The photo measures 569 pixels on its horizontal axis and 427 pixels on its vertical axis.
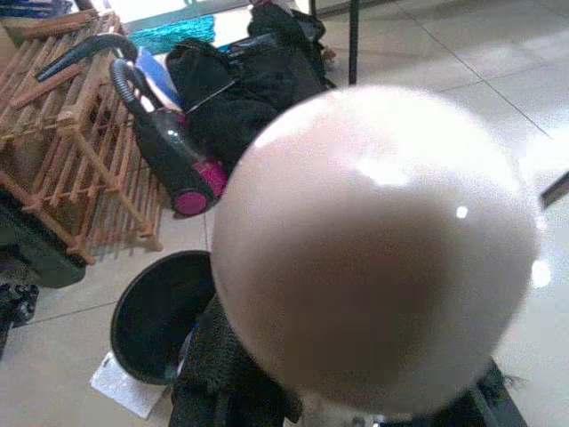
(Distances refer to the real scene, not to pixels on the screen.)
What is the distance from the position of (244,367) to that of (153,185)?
111.5cm

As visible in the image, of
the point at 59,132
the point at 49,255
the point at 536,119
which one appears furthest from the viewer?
the point at 536,119

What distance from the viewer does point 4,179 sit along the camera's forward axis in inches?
30.60

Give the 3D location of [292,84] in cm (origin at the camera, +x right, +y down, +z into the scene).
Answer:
(0.9, -35.0, 101.0)

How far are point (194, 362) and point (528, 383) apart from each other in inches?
34.18

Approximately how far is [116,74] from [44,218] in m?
0.391

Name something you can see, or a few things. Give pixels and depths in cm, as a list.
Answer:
- white paper (124, 388): 79.8 cm

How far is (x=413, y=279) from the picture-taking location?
0.163 ft

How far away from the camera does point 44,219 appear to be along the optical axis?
873 mm

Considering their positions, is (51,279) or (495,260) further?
(51,279)

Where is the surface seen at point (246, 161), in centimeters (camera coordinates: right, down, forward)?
(-0.7, -0.9, 6.3)

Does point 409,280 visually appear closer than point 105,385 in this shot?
Yes

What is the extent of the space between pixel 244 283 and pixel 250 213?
0.037 feet

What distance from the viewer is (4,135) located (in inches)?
28.13

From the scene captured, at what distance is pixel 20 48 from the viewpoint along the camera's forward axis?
96.8 centimetres

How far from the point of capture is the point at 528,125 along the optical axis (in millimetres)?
1140

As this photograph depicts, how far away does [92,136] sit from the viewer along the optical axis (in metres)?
0.975

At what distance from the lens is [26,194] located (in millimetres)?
825
